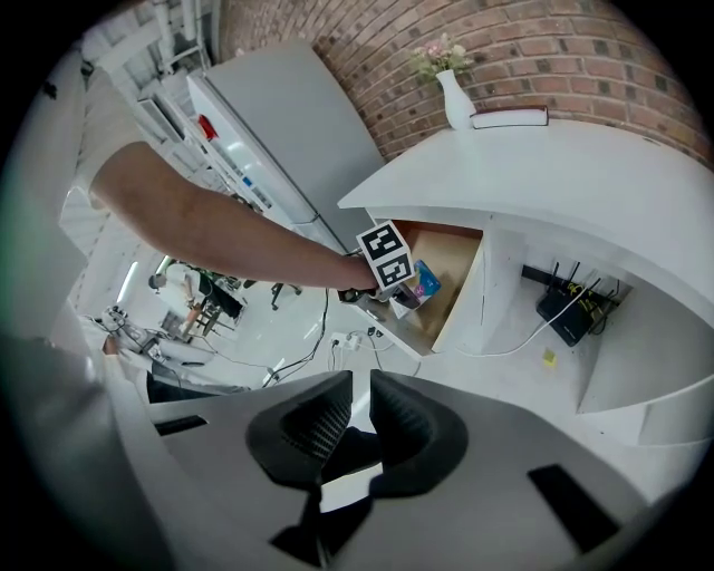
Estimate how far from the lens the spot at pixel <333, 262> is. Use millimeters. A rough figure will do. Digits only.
242
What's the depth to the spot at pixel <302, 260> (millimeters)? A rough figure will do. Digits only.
216
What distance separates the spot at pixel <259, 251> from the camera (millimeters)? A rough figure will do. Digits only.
184
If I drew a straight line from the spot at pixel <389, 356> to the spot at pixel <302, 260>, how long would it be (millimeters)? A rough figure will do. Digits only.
860
